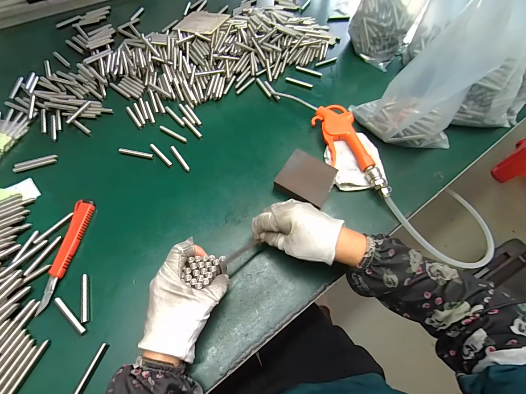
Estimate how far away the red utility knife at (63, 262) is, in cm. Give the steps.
Edge pixels: (88, 200), (35, 316)
Physical span parallel to the image plane ≈ 17.0 cm
Span in pixels = √((88 − 35)² + (316 − 200)²) = 128 px
Focal length ≈ 260 px
Depth = focal length × physical span ÷ span in pixels = 260 × 17.0 ÷ 128 = 34.5 cm
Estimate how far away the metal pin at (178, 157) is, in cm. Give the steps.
Edge pixels: (171, 145), (189, 172)
Physical span parallel to the image plane ≈ 5.3 cm
Span in pixels = √((189 − 171)² + (172 − 145)²) = 32 px
Depth = focal length × physical span ÷ span in pixels = 260 × 5.3 ÷ 32 = 43.1 cm
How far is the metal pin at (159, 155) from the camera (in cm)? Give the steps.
Edge pixels: (149, 144), (171, 166)
Physical span parallel to the image plane ≈ 5.2 cm
Span in pixels = √((171 − 149)² + (166 − 144)²) = 31 px
Depth = focal length × physical span ÷ span in pixels = 260 × 5.2 ÷ 31 = 43.6 cm
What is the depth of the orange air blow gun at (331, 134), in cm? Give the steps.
Edge pixels: (272, 93), (389, 195)
Physical span parallel to the image plane ≈ 27.0 cm
Span in pixels = √((389 − 272)² + (195 − 93)²) = 155 px
Depth = focal length × physical span ÷ span in pixels = 260 × 27.0 ÷ 155 = 45.3 cm
